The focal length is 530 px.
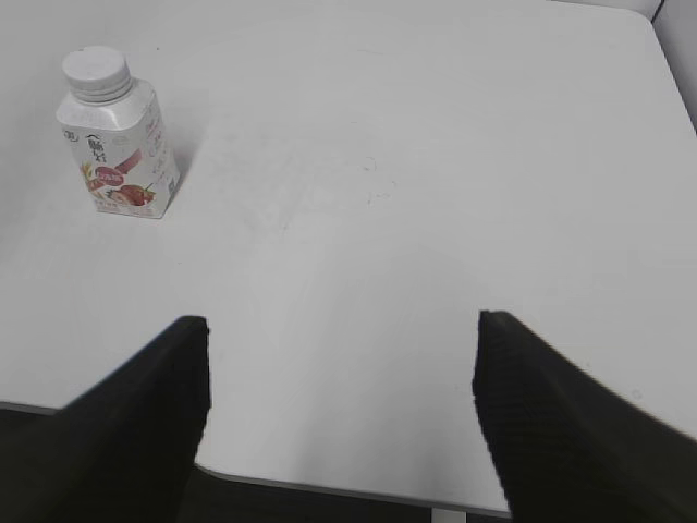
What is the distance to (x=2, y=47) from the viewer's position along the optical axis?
558 mm

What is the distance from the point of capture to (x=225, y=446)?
1.090 ft

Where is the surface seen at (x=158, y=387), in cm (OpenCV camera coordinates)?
(-3.2, 2.4, 9.0)

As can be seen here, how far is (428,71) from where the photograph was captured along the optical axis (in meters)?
0.569

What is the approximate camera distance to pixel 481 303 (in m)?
0.403

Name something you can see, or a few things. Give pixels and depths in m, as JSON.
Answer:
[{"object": "bottle", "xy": [118, 147], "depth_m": 0.374}]

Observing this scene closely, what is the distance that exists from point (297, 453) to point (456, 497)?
99mm

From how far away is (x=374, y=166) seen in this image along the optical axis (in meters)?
0.483

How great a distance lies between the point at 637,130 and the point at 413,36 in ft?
0.839

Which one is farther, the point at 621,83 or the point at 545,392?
the point at 621,83

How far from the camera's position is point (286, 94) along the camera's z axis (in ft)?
1.758

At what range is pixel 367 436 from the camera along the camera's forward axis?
13.38 inches

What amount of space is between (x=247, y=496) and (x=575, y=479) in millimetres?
292

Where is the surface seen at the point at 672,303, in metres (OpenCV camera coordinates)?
(0.245, 0.047, 0.411)

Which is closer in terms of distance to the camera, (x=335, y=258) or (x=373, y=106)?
(x=335, y=258)

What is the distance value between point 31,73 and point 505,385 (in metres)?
0.588

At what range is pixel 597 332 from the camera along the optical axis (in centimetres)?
39.3

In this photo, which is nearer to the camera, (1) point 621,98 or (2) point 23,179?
(2) point 23,179
